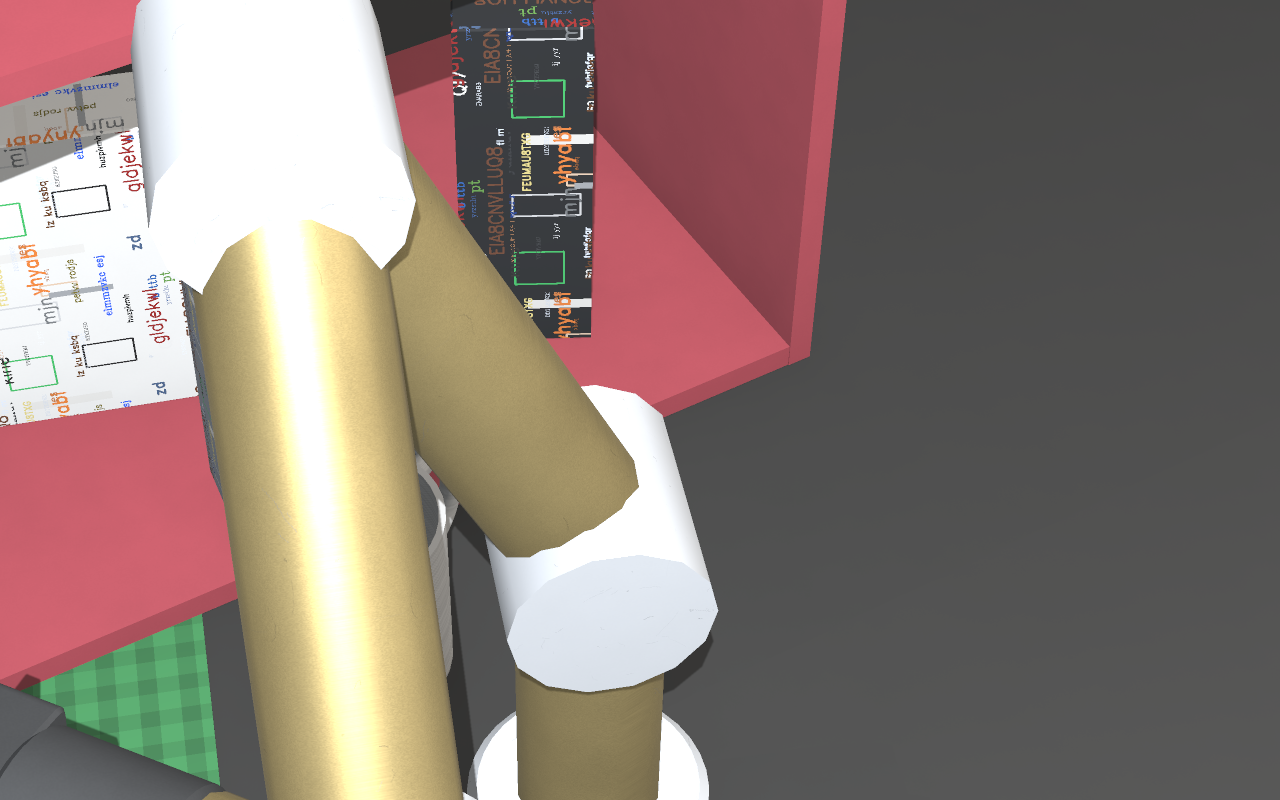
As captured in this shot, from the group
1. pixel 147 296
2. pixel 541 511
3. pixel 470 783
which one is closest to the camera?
pixel 541 511

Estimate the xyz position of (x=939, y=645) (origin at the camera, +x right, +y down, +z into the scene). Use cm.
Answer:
(13.4, 11.0, 110.9)

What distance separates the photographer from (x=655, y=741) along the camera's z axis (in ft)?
3.188

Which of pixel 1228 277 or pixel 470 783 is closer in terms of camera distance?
pixel 470 783

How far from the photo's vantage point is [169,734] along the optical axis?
3.493 ft

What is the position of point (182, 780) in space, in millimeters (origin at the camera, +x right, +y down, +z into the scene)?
(-142, 118, 770)

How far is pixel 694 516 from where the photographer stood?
1158mm

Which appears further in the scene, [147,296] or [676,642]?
[147,296]

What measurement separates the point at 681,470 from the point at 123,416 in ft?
0.871

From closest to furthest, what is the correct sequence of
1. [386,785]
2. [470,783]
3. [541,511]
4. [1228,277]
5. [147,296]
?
[386,785] → [541,511] → [470,783] → [147,296] → [1228,277]

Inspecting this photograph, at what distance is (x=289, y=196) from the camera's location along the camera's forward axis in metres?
0.700

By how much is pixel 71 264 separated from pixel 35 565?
13.6 centimetres

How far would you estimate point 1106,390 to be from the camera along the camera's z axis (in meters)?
1.220

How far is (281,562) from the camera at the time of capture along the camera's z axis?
0.717 m

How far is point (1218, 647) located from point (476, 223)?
390 mm

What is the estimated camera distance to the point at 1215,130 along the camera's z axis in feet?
4.458

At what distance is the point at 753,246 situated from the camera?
1211 mm

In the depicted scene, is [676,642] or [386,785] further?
[676,642]

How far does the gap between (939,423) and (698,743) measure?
0.226 metres

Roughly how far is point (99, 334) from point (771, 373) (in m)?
0.325

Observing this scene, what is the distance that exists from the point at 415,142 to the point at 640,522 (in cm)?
50.5

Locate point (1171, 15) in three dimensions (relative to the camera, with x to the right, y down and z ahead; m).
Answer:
(0.306, -0.221, 1.428)

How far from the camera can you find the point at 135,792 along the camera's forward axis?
760 mm
